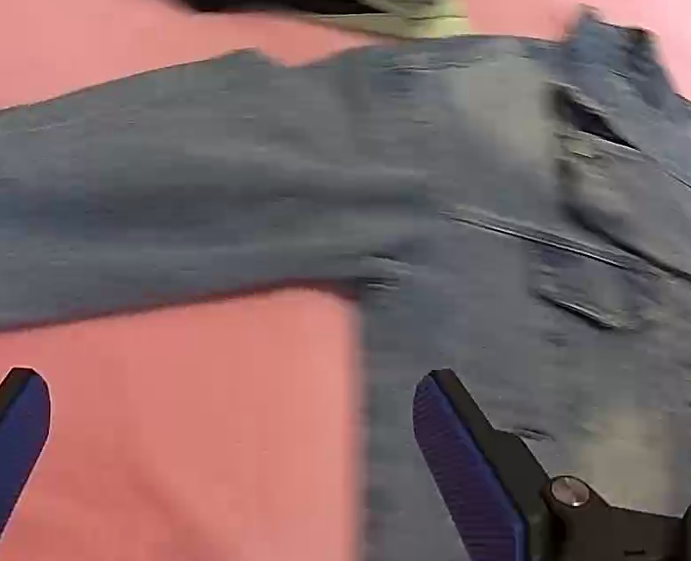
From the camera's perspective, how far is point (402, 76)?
0.407 metres

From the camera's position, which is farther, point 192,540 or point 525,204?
point 525,204

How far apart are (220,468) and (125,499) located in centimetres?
4.9

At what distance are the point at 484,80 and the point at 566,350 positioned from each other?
23.2cm

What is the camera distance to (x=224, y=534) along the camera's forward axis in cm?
23.8

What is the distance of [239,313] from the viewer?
0.288 meters

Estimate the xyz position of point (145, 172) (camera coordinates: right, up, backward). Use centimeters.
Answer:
(-10.9, 5.9, -28.4)

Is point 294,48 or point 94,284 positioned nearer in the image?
point 94,284

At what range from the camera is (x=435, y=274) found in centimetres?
32.1

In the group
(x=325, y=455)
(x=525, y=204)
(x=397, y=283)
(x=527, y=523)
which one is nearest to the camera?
(x=527, y=523)

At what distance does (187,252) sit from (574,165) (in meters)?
0.309

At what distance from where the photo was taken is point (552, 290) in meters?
0.349

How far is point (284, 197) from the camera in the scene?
0.306m

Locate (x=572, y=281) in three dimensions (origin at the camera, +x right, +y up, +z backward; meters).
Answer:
(0.158, -0.003, -0.358)

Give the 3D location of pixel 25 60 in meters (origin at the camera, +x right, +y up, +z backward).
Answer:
(-0.228, 0.161, -0.328)

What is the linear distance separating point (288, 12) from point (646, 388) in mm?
406

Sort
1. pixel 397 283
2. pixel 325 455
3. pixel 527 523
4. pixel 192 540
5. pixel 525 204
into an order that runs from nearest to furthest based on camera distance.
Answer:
1. pixel 527 523
2. pixel 192 540
3. pixel 325 455
4. pixel 397 283
5. pixel 525 204

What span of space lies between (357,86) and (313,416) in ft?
0.791

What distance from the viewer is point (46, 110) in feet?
0.968

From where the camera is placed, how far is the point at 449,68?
428 mm

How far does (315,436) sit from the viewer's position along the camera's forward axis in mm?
271

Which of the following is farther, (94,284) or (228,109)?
(228,109)

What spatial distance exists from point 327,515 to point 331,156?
207 millimetres
